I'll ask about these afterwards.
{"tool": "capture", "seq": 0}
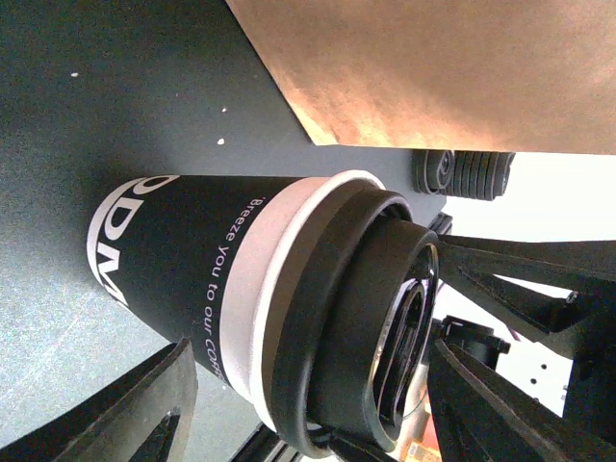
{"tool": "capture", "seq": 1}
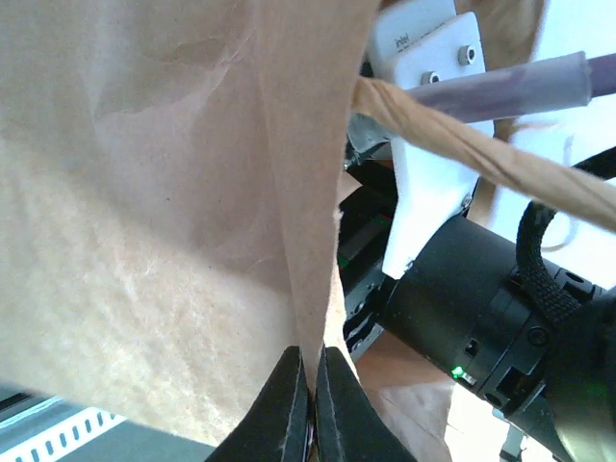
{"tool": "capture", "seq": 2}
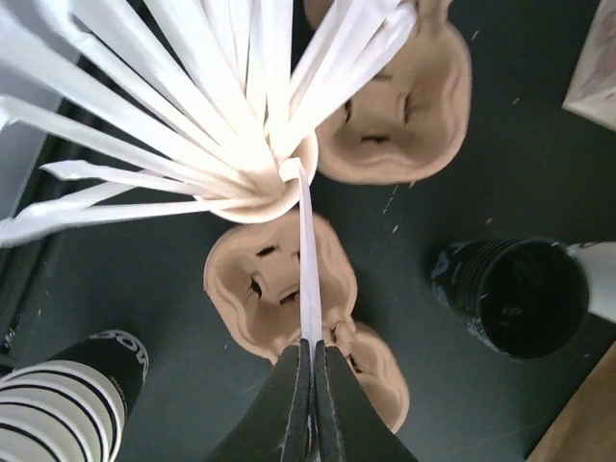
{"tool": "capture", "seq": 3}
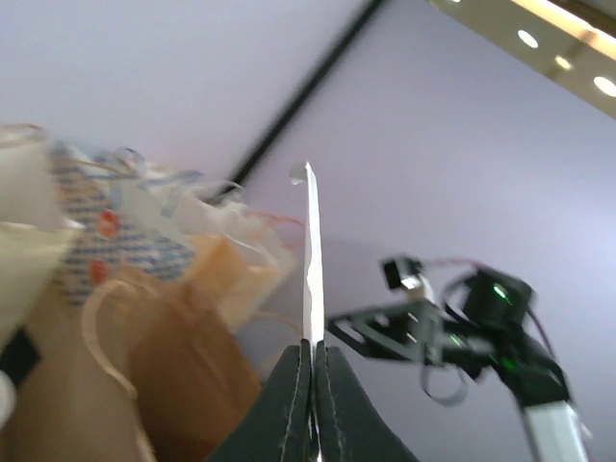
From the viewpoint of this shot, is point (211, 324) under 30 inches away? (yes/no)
yes
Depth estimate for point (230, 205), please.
about 37 inches
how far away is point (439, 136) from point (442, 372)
about 21 inches
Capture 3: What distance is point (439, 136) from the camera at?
about 34 inches
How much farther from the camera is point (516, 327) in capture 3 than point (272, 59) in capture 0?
9 inches
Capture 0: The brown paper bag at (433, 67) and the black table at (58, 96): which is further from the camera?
the brown paper bag
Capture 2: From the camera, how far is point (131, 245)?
about 13 inches
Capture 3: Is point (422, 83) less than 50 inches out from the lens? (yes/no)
yes
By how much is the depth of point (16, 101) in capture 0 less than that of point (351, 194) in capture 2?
9 inches
